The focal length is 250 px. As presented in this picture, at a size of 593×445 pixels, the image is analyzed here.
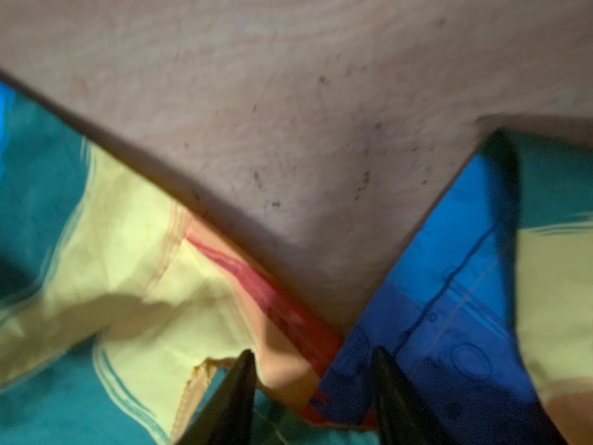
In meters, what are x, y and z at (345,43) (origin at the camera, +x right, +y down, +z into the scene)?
(0.020, -0.068, 0.099)

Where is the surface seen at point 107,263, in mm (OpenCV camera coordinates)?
(-93, 19, 128)

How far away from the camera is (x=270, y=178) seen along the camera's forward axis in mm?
110

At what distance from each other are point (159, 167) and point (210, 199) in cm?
3.0

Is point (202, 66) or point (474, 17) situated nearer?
point (474, 17)

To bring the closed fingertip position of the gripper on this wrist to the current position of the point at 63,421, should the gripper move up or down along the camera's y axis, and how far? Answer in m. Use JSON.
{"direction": "down", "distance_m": 0.026}

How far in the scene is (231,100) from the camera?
0.366 ft

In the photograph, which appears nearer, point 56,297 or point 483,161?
point 483,161

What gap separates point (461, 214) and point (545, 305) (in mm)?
40

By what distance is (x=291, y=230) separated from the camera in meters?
0.11

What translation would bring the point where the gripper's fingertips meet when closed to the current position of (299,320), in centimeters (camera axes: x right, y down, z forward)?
(-0.3, -1.2, 0.7)

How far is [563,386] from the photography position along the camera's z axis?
0.09 m

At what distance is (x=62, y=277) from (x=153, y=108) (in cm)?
9.4

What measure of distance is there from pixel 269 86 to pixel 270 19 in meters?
0.03

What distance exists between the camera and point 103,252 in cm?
12.8

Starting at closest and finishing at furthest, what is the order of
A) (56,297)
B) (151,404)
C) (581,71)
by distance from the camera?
(581,71), (151,404), (56,297)

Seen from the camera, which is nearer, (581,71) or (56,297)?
(581,71)

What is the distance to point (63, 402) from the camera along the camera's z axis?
0.11 metres

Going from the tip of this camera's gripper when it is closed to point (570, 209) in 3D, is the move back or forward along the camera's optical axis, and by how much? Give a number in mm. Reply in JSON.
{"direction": "back", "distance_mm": 20}

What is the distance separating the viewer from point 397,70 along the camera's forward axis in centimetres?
9.6

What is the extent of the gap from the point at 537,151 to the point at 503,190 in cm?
1.6

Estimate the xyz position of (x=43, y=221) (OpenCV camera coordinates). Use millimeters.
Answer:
(-130, -1, 135)

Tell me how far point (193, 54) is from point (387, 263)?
12.1cm

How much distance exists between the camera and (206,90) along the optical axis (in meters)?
0.11

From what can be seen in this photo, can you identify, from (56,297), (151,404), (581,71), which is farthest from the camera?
(56,297)

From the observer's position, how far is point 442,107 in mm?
93

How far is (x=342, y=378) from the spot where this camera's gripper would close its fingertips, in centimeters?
1.6
